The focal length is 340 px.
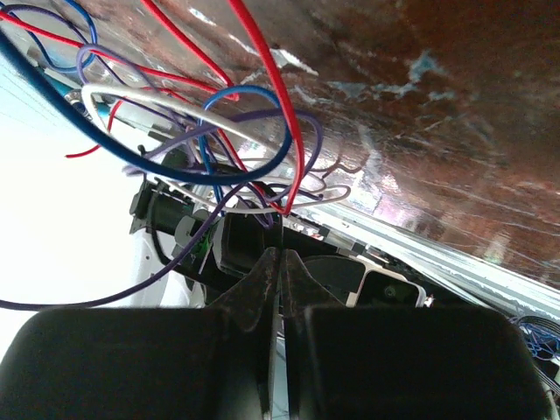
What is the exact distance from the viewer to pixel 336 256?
0.233 meters

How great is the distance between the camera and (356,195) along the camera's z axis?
19.9 centimetres

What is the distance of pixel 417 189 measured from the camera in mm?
119

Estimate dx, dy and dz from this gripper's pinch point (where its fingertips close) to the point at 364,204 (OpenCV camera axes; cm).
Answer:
(5.7, -2.3, 6.8)

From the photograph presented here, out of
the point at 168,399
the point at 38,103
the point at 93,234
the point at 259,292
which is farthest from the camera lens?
the point at 93,234

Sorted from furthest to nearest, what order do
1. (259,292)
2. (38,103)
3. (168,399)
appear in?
(38,103), (259,292), (168,399)

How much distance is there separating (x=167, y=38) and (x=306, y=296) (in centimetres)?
8.0

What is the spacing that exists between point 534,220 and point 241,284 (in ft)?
0.275

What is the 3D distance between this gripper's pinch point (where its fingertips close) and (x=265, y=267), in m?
0.032

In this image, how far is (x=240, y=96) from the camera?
0.113 meters

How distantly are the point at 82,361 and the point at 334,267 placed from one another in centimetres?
20.8

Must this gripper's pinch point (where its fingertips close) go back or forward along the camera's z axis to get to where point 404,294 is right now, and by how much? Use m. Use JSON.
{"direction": "forward", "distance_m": 0.095}

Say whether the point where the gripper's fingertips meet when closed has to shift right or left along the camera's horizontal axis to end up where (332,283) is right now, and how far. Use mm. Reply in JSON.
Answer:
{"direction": "right", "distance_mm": 39}

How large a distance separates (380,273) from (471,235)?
9.9 cm

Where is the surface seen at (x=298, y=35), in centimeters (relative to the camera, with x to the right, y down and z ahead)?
(0.3, -3.0, 5.7)

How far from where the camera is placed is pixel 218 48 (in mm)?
80

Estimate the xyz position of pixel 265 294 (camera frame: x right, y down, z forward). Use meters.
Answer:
(-0.005, 0.022, 0.091)

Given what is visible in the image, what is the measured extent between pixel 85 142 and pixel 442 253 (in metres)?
0.709

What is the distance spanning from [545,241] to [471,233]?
0.135 ft

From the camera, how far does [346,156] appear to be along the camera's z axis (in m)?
0.120

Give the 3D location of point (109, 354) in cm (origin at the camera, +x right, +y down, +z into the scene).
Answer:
(-1.6, 1.3, 3.1)

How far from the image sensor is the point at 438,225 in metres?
0.167

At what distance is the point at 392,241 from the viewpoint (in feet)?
1.094

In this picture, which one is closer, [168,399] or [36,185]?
[168,399]

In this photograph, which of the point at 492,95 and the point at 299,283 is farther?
the point at 299,283

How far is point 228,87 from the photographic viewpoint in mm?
97

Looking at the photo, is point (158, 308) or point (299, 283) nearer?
point (158, 308)
